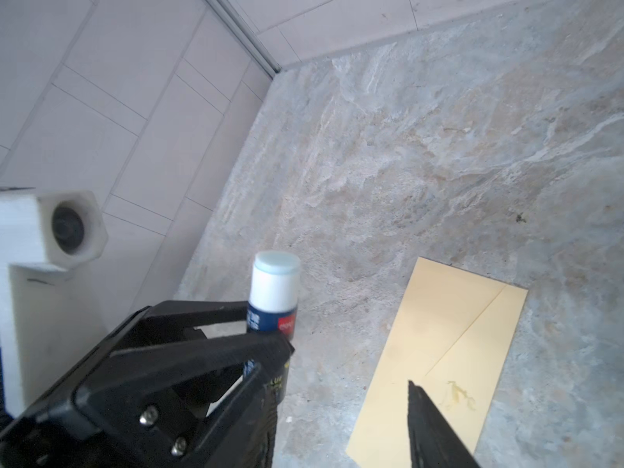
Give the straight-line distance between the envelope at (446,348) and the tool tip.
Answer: About 0.208 m.
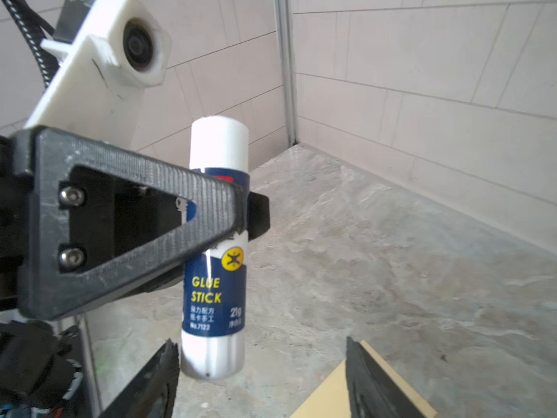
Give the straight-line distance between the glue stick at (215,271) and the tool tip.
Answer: About 0.036 m.
